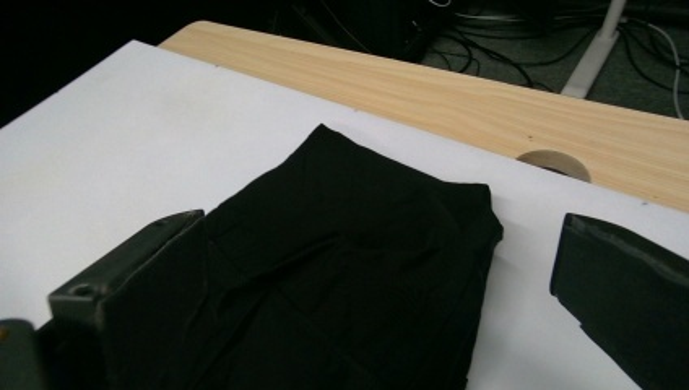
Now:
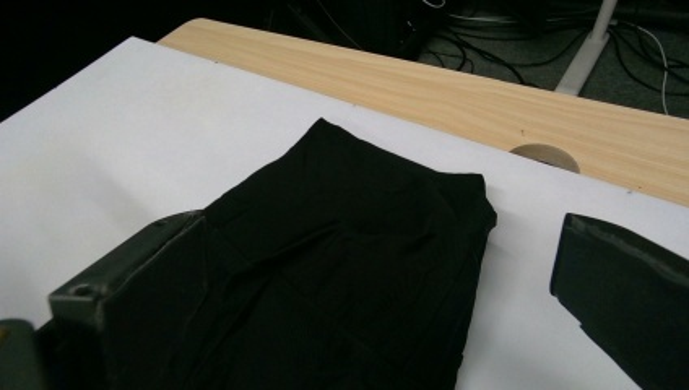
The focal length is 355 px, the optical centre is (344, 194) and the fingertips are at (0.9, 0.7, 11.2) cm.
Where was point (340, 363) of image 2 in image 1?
[337, 386]
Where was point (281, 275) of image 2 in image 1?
[278, 290]
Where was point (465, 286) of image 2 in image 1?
[469, 306]
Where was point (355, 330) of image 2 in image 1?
[353, 352]
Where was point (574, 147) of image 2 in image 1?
[584, 153]
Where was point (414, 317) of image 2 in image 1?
[416, 338]
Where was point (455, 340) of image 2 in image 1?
[459, 364]
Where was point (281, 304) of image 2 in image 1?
[278, 322]
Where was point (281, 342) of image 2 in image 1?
[277, 361]
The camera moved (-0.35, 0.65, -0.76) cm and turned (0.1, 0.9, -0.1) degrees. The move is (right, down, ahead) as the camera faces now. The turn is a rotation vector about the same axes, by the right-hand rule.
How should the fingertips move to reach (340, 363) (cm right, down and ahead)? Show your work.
Match in image 1: (337, 386)
Lens distortion: small
With the camera's turn undone = (337, 386) rotated by (-0.1, -0.9, 0.1) degrees = (331, 387)
Disparity in y = 387 - 363 = 24 px
Pixels from centre = 387 - 194 = 193 px
Depth = (focal length * move down - pixels from centre * move ahead) / disparity = (355 * 0.65 - 193 * (-0.76)) / 24 = (230.75 - (-146.68)) / 24 = 377.43 / 24 = 15.7 cm
Right of the camera = (x - centre x) * depth / focal length = (340 - 344) * 15.7 / 355 = -0.2 cm
Down from the camera = (y - centre y) * depth / focal length = (363 - 194) * 15.7 / 355 = 7.5 cm
Offset = (right, down, depth) - fingertips = (-0.2, 7.5, 15.7) - (0.9, 0.7, 11.2) = (-1.1, 6.8, 4.5) cm
If I closed now, would that point be between the fingertips? no
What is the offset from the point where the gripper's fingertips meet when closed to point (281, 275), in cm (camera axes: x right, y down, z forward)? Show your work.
Match in image 1: (278, 290)
Lens distortion: small
With the camera's turn undone = (278, 290) rotated by (-0.1, -0.9, 0.1) degrees = (272, 291)
Disparity in y = 291 - 275 = 16 px
Pixels from centre = 291 - 194 = 97 px
Depth = (focal length * move down - pixels from centre * move ahead) / disparity = (355 * 0.65 - 97 * (-0.76)) / 16 = (230.75 - (-73.72)) / 16 = 304.47 / 16 = 19.0 cm
Right of the camera = (x - centre x) * depth / focal length = (281 - 344) * 19.0 / 355 = -3.4 cm
Down from the camera = (y - centre y) * depth / focal length = (275 - 194) * 19.0 / 355 = 4.3 cm
Offset = (right, down, depth) - fingertips = (-3.4, 4.3, 19.0) - (0.9, 0.7, 11.2) = (-4.3, 3.6, 7.8) cm
If I closed now, would that point be between the fingertips? no
